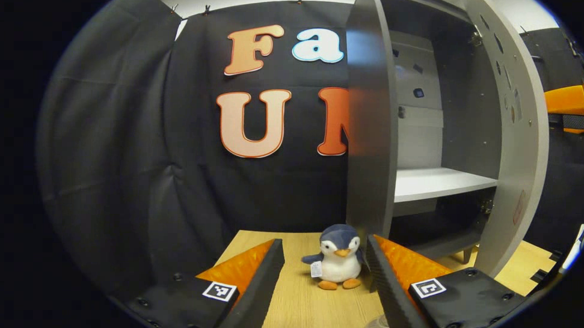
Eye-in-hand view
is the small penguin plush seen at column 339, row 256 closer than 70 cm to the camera yes
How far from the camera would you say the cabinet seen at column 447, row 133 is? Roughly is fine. 51 cm
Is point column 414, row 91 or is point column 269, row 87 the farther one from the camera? point column 269, row 87
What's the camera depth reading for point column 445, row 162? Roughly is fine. 53 cm
